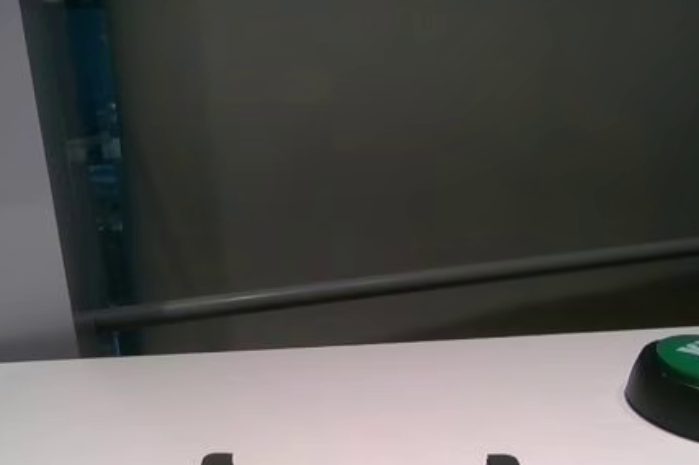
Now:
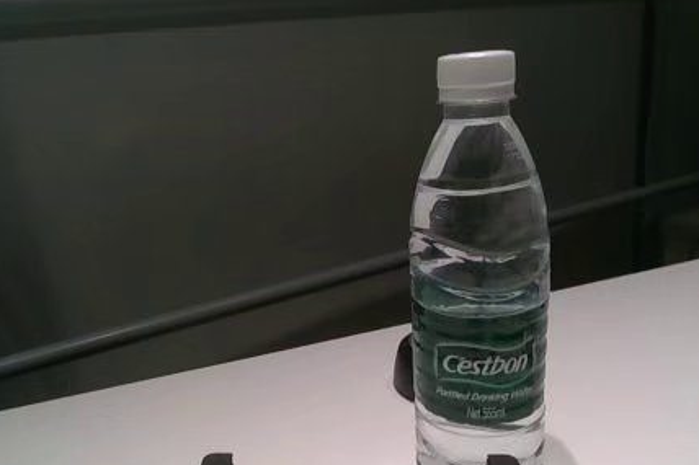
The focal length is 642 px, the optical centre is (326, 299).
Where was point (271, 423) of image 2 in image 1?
[478, 420]
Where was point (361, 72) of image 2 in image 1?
[578, 43]
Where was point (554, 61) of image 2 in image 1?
out of view
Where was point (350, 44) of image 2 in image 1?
[571, 10]
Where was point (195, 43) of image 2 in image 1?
out of view
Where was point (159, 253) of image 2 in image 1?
[331, 218]
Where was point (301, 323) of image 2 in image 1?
[466, 313]
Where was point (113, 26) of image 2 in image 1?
out of view
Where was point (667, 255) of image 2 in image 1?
out of view
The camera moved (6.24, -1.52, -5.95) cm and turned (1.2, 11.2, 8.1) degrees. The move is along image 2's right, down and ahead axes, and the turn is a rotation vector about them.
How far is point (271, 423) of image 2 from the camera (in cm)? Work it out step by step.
Same point in image 1: (478, 420)
Lens distortion: small
With the camera's turn undone = (478, 420) rotated by (-1.2, -11.2, -8.1) degrees = (366, 417)
Parallax in x = 366 − 271 = 95 px
Pixels from centre = 366 − 326 = 40 px
Depth = (focal length × move right − pixels from centre × move ahead) ÷ parallax = (642 × 6.24 − 40 × (-5.95)) ÷ 95 = (4006.08 − (-238)) ÷ 95 = 4244.08 ÷ 95 = 44.7 cm
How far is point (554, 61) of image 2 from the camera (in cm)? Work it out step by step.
Same point in image 1: out of view, so can't triangulate
Depth by eye ≈ 109.7 cm
